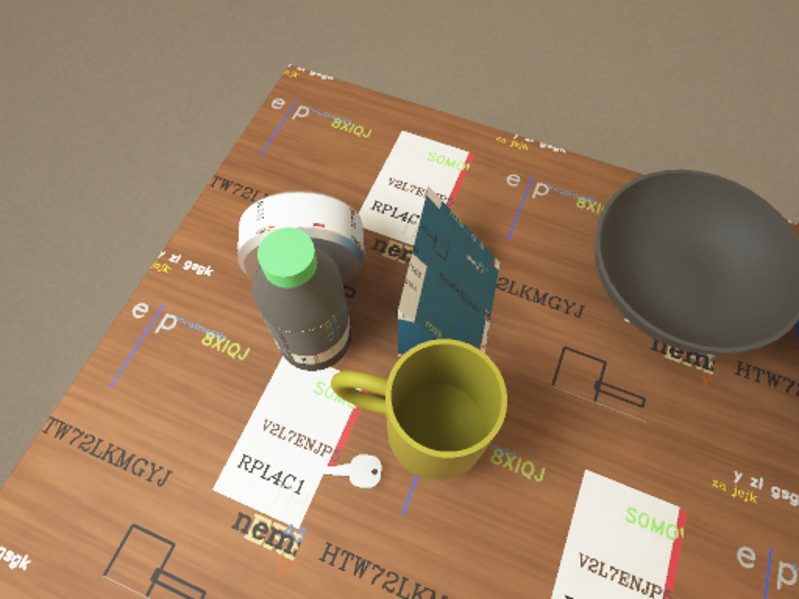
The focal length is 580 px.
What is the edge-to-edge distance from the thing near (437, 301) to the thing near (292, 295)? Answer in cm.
3.5
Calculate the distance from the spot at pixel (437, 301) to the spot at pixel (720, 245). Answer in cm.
23.3
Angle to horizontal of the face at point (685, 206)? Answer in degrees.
51
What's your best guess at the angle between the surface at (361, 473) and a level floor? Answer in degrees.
0
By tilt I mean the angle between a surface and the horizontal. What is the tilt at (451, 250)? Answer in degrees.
53
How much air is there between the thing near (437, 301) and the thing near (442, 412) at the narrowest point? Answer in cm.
1.1
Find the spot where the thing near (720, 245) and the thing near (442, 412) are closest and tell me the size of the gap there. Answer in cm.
10.6
